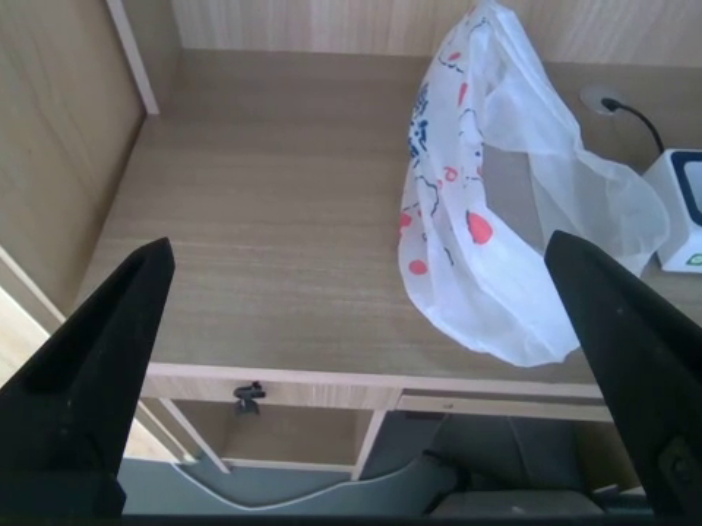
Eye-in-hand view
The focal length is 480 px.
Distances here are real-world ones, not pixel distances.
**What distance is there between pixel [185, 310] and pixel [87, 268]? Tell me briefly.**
It comes to 0.138 m.

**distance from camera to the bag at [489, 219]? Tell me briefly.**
0.382 m, roughly.

